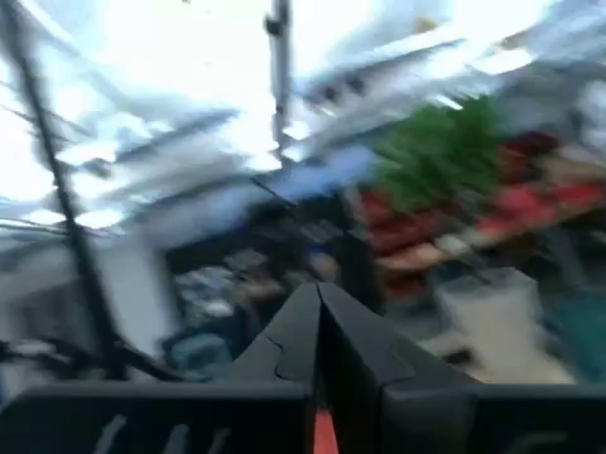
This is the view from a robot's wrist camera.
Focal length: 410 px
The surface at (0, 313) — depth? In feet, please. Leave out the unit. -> 14.8
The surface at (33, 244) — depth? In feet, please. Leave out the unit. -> 15.0
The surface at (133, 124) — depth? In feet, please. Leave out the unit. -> 12.3
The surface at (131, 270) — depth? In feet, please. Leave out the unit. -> 15.3
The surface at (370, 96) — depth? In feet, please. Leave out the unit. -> 14.7
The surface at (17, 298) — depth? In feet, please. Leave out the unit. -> 14.9
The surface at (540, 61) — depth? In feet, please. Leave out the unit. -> 14.1
